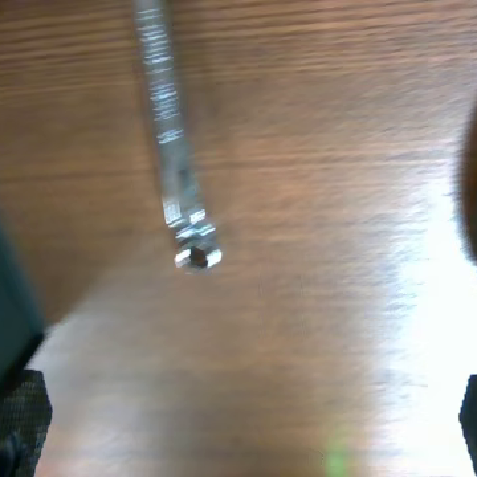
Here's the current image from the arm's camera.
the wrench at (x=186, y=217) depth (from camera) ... 0.177 m
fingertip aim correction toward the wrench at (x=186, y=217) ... left 0.029 m, then up 0.005 m
